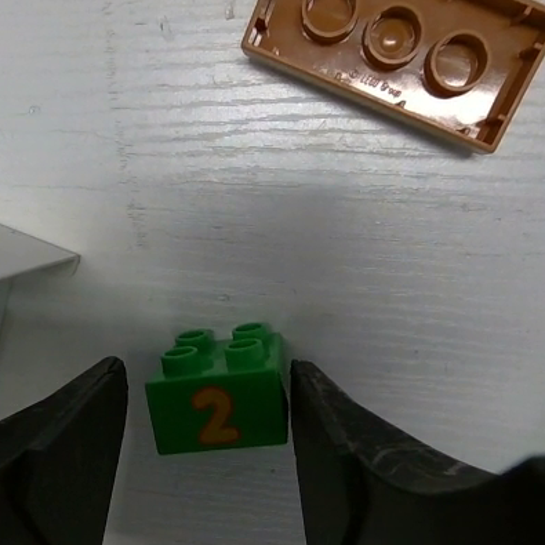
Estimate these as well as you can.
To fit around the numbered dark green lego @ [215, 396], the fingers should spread 3.2 cm.
